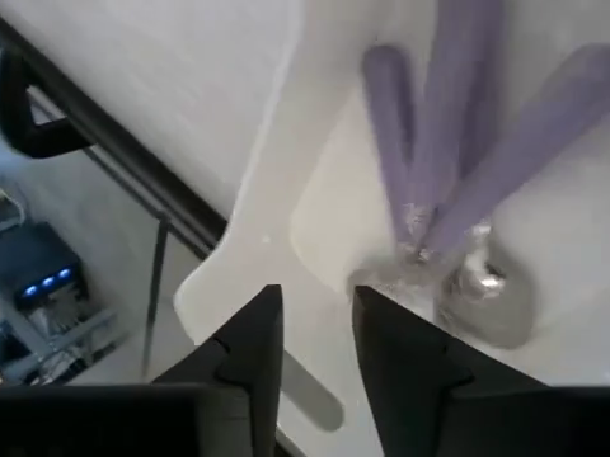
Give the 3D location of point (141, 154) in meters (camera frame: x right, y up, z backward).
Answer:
(-0.126, 0.057, -0.309)

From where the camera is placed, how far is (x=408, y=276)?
0.208 meters

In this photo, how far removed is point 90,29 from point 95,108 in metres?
0.060

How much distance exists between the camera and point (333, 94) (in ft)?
0.542

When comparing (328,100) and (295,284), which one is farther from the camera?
(295,284)

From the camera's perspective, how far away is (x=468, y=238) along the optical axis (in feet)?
0.587

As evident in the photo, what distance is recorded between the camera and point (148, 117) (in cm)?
29.6

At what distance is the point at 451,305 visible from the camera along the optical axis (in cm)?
20.2

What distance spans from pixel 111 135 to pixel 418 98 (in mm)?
247

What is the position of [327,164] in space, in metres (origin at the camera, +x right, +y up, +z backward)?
(0.010, 0.030, -0.197)

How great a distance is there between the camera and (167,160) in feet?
1.005

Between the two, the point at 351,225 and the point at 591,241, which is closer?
the point at 591,241

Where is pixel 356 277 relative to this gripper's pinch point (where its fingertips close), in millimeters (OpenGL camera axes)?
(24, -7, -117)

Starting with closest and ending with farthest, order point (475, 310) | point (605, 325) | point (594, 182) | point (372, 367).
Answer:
point (372, 367) < point (594, 182) < point (605, 325) < point (475, 310)

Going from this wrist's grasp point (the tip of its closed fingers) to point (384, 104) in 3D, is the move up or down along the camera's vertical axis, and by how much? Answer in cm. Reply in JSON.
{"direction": "up", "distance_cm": 6.9}

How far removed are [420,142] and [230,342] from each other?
0.416ft

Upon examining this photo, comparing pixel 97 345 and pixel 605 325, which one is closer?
pixel 605 325

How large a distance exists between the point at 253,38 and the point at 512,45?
0.391 ft

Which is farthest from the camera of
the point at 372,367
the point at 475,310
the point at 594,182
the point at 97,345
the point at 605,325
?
the point at 97,345

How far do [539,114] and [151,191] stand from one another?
0.832 feet

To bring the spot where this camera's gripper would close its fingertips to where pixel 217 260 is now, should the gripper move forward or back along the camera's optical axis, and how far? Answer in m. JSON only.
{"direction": "forward", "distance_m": 0.078}

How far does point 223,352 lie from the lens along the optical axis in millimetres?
68

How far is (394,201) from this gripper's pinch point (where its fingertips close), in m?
0.091

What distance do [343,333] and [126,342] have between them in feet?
10.057

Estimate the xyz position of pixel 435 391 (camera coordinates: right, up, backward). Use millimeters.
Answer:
(19, -24, -62)

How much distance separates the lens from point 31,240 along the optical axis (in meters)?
2.739

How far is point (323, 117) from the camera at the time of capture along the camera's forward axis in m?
0.170
